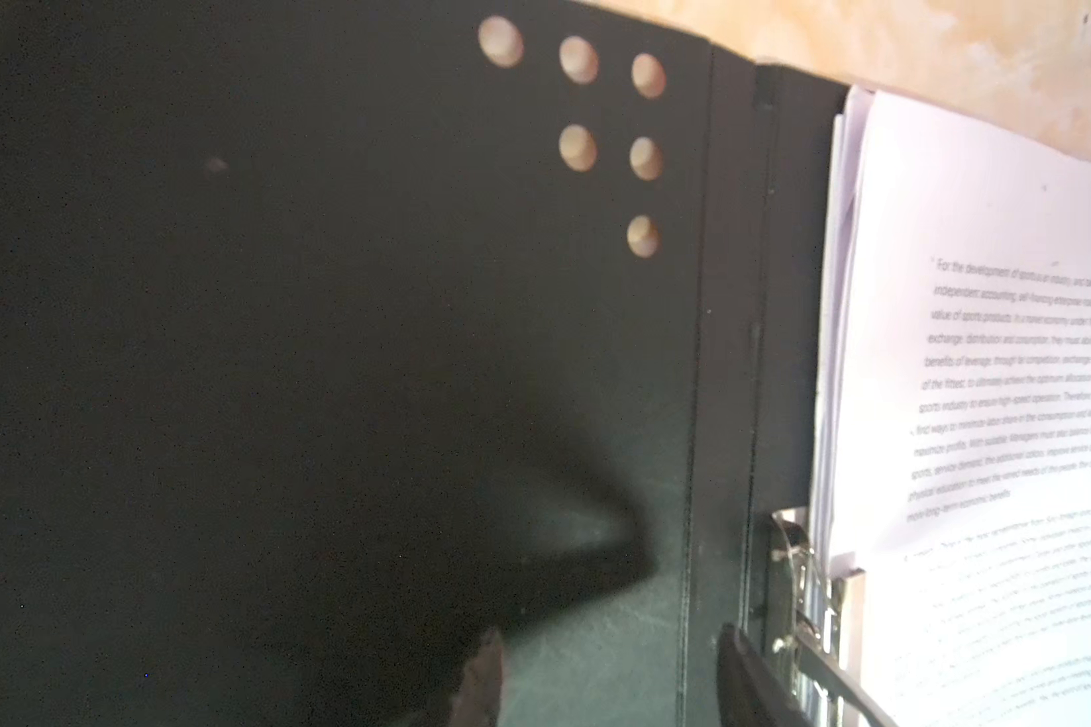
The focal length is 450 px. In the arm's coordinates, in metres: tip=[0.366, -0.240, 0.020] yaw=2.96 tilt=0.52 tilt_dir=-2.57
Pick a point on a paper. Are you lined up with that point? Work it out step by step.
Paper: at (1052, 279)
Spot straight below the gripper: (589, 628)
Error right in the picture ≈ 0.172 m
Error up in the picture ≈ 0.081 m
Picture right, in the arm's axes = (cos(yaw), sin(yaw)) = (cos(2.96), sin(2.96)) = (-0.984, 0.181)
Picture up, in the arm's axes = (-sin(yaw), cos(yaw)) = (-0.181, -0.984)
Move = error right × picture right + error up × picture up = 0.172 × (-0.984, 0.181) + 0.081 × (-0.181, -0.984) = (-0.184, -0.049) m
Target = tip + move = (0.366, -0.240) + (-0.184, -0.049) = (0.182, -0.289) m
Length of the move = √((-0.184)² + (-0.049)²) = 0.190 m
Lined up (within 0.02 m)? 0.190 ≥ 0.02, so no
